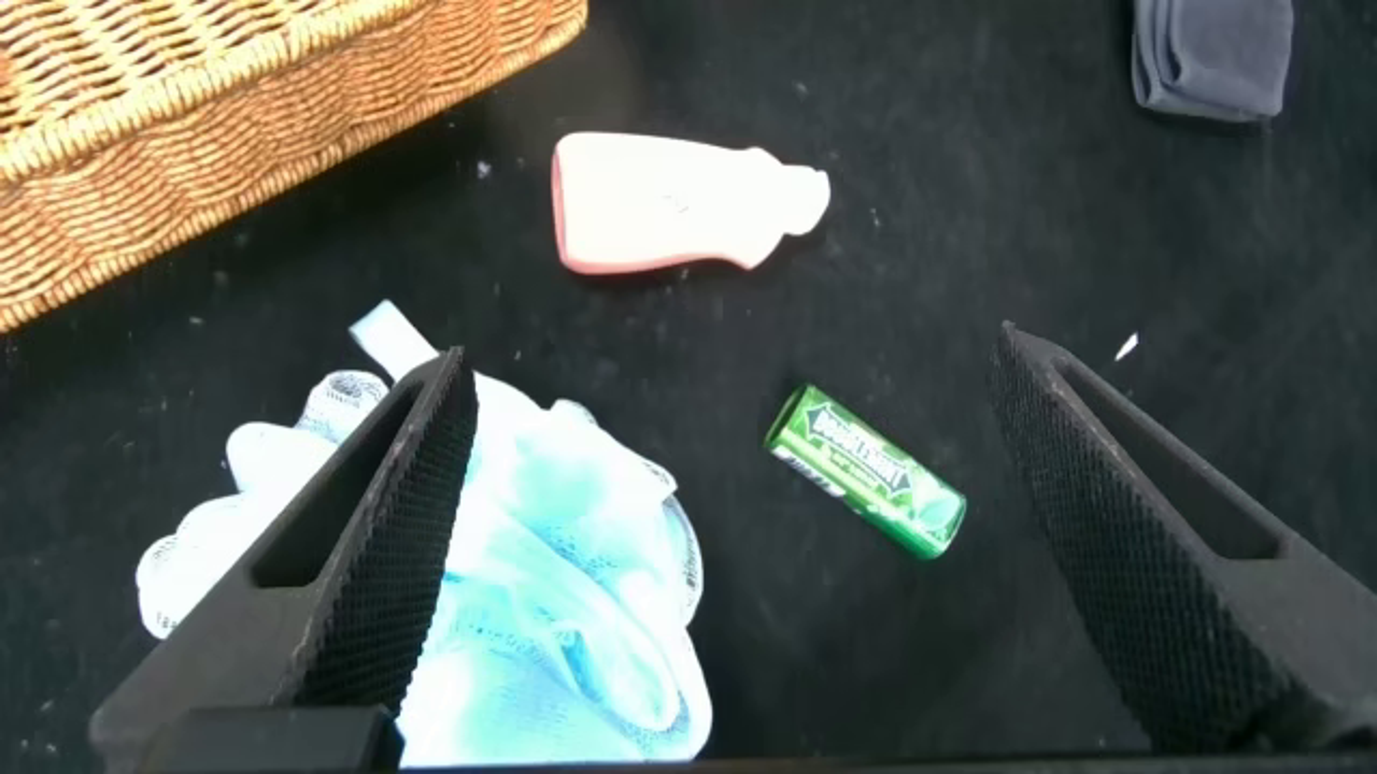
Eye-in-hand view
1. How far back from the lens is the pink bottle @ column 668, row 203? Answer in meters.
Close to 0.265 meters.
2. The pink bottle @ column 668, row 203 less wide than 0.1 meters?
yes
